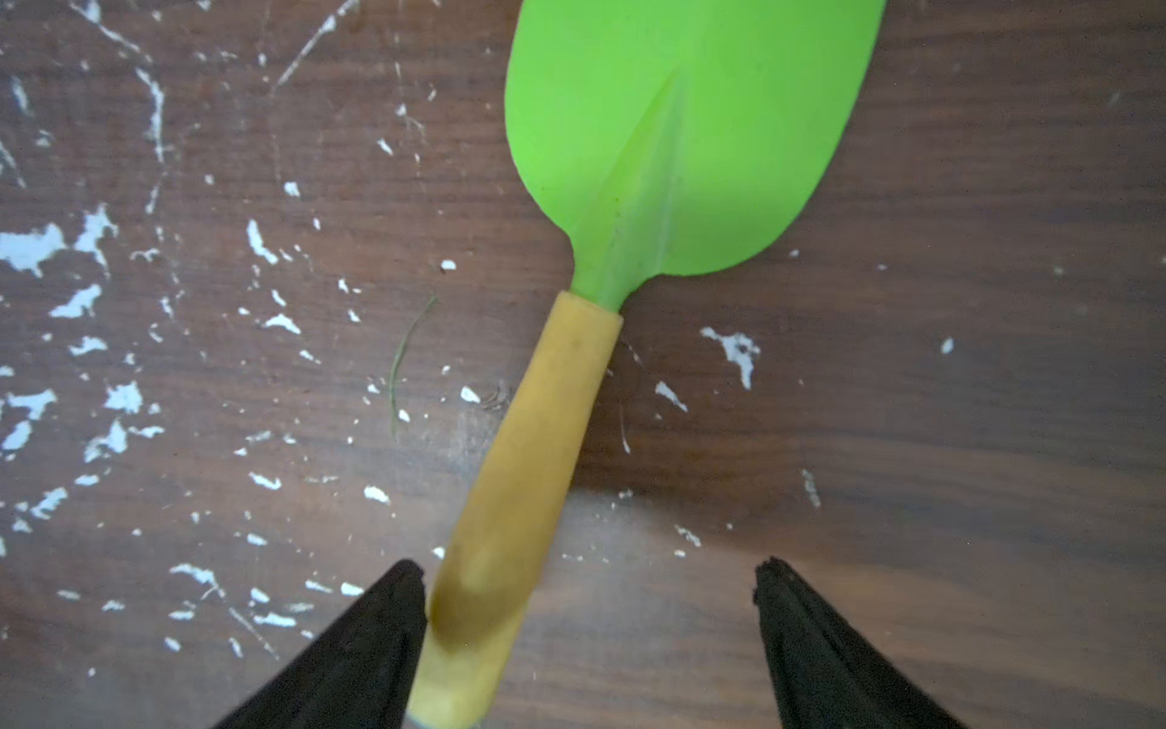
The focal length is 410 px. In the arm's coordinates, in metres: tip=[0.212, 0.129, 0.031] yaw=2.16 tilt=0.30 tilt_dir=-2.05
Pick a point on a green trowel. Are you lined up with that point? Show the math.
Green trowel: at (678, 107)
Spot straight below the gripper: (599, 518)
Error right in the picture ~ 0.018 m
Error up in the picture ~ 0.104 m
Picture right, in the arm's axes = (cos(yaw), sin(yaw)) = (cos(2.16), sin(2.16)) = (-0.556, 0.831)
Picture up, in the arm's axes = (-sin(yaw), cos(yaw)) = (-0.831, -0.556)
Move = error right * picture right + error up * picture up = 0.018 * (-0.556, 0.831) + 0.104 * (-0.831, -0.556) = (-0.096, -0.043) m
New position = tip + move = (0.212, 0.129) + (-0.096, -0.043) = (0.116, 0.086) m
Length of the move = sqrt((-0.096)**2 + (-0.043)**2) = 0.105 m
Lined up (within 0.02 m)? 0.105 >= 0.02, so no
